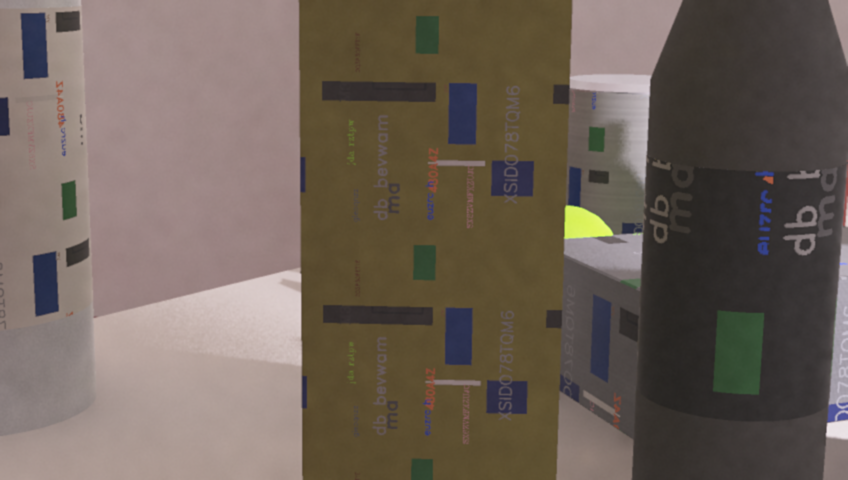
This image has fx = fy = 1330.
Question: dist pixel <223, 121> to pixel <841, 67> in cm? Number only.
Answer: 368.8

Question: By how much does the camera's distance to pixel <245, 277> exceed its distance to pixel <690, 399> in cm? Number only.
Answer: 367.7

Question: What distance separates pixel <163, 476> from pixel <245, 277> in cm? Number only.
Answer: 365.2

Question: Depth reading at pixel <841, 67> in cm? Number only.
Answer: 38.6

Question: Depth estimate for pixel <314, 218>, please. (in cm) Number only.
Answer: 33.9

